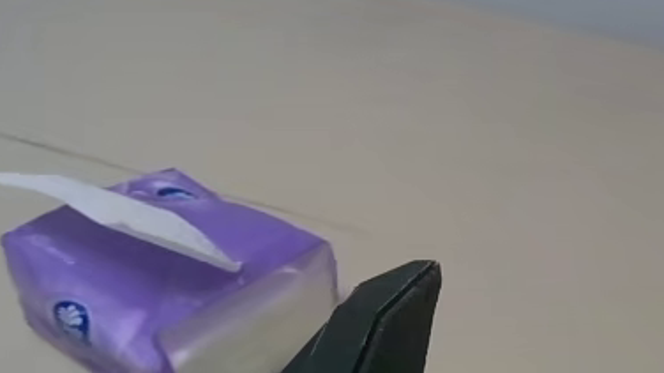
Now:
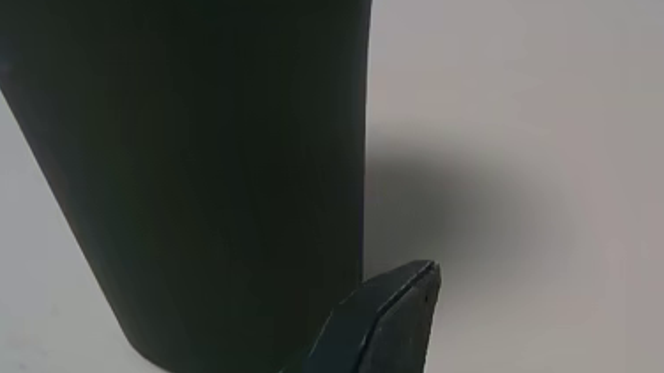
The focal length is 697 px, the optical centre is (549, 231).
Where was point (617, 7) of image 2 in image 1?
out of view
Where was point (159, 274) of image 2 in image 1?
out of view
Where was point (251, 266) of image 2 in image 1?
out of view
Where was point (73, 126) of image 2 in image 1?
out of view
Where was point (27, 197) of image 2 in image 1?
out of view
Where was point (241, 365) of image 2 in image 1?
out of view
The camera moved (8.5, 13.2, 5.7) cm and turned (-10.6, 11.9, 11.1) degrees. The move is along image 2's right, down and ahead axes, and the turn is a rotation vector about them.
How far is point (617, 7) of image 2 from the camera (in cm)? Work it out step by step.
Match in image 1: out of view, so can't triangulate
Depth by eye ~ 36.6 cm
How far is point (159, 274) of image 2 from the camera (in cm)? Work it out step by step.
Match in image 1: out of view, so can't triangulate
Depth by eye ~ 13.9 cm
